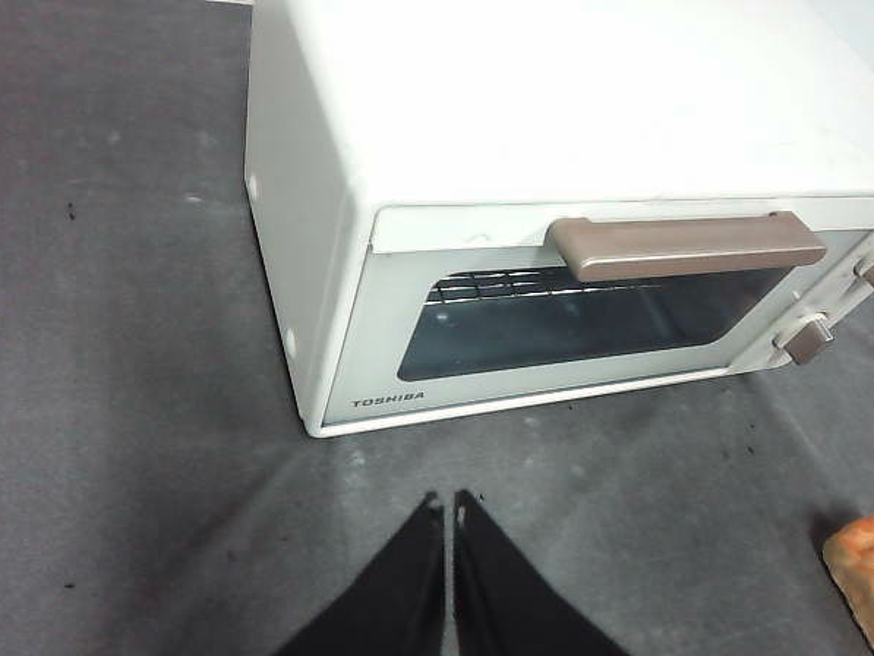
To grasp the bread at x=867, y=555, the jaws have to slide right.
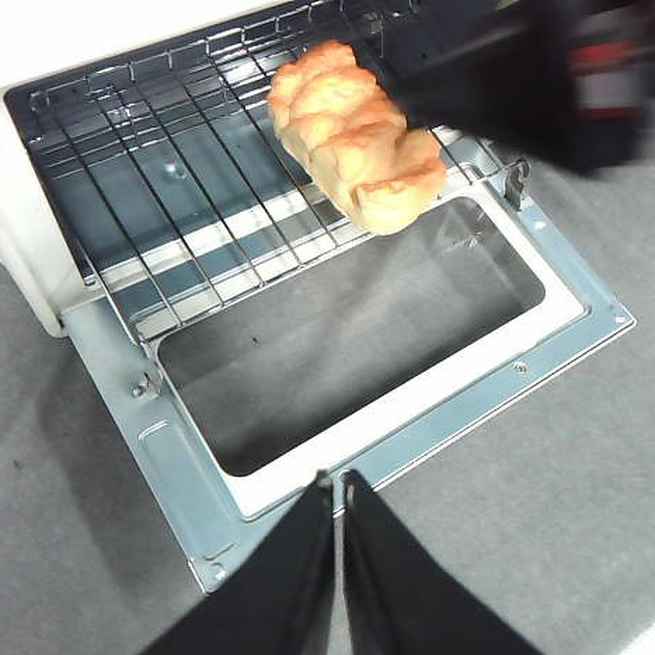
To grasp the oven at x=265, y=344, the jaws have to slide left.
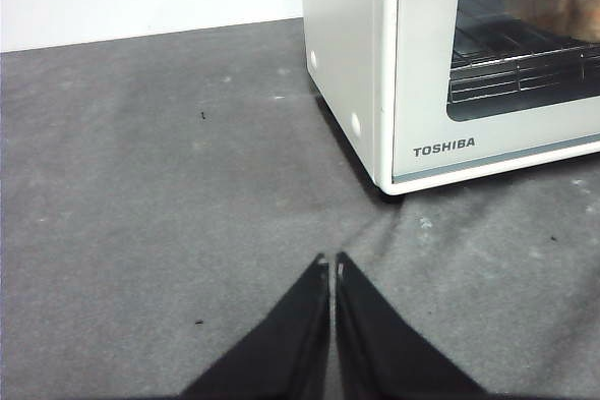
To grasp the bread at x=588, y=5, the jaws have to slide right.
